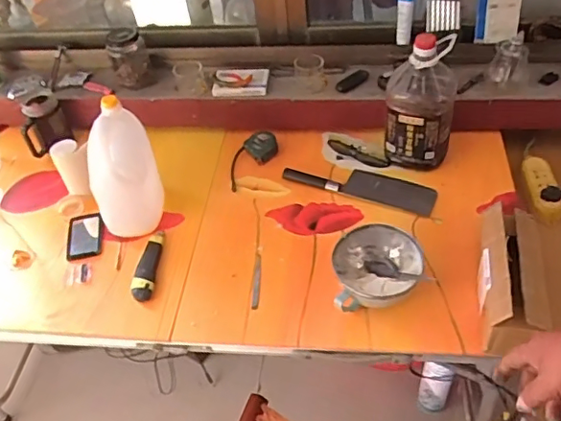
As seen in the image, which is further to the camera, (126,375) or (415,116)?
(126,375)

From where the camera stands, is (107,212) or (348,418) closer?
(107,212)

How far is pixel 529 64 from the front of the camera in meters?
1.062

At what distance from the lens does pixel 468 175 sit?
3.481 feet

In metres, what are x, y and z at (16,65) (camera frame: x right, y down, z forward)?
(-0.623, -0.342, 1.305)

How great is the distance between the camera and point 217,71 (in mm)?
1248

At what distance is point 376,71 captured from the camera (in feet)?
3.910

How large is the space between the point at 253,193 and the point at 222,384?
1.812ft

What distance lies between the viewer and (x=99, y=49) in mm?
1253

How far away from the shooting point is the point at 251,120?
123.2 centimetres

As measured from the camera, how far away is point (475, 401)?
3.974 ft

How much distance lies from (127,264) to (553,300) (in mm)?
738

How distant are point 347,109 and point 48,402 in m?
1.018

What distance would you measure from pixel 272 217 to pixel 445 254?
342mm

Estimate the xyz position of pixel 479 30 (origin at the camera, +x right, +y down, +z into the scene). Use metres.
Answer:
(0.392, -0.354, 1.083)

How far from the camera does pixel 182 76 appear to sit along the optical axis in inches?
46.82

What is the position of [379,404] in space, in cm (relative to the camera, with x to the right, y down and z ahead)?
(22.8, 44.8, 127.7)

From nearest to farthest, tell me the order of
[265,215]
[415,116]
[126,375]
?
[415,116] → [265,215] → [126,375]

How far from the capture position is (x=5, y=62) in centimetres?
130.5

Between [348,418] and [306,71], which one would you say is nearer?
[306,71]

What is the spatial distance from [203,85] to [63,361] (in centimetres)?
79.3

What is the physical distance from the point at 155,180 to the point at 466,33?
26.25 inches

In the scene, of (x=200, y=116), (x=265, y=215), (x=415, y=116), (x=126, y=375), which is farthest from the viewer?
(x=126, y=375)
